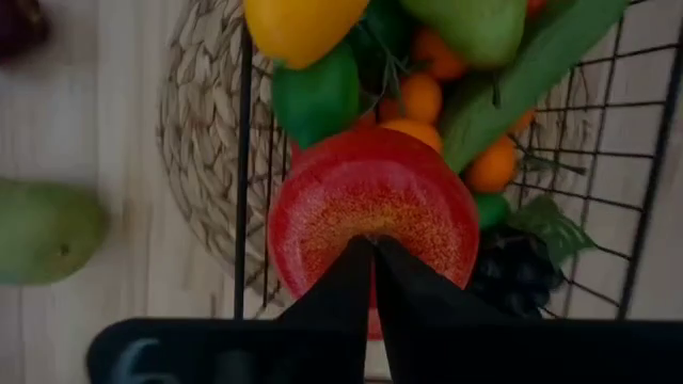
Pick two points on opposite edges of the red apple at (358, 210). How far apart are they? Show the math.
True size ≈ 7.4 cm
Edge pixels: (269, 217), (474, 203)
Apparent size = √((474 - 269)² + (217 - 203)²) = 205 px
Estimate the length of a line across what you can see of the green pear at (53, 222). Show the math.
True size ≈ 7.9 cm
Edge pixels: (53, 184), (53, 281)
Apparent size = 281 - 184 = 97 px
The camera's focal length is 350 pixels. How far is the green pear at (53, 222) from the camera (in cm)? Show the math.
Depth = focal length · true size / apparent size = 350 · 7.9 / 97 = 28.5 cm
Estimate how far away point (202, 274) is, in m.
0.32
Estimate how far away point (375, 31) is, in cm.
20.4
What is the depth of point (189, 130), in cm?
29.0
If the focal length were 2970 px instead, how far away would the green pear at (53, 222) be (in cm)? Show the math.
Depth = focal length · true size / apparent size = 2970 · 7.9 / 97 = 241.9 cm
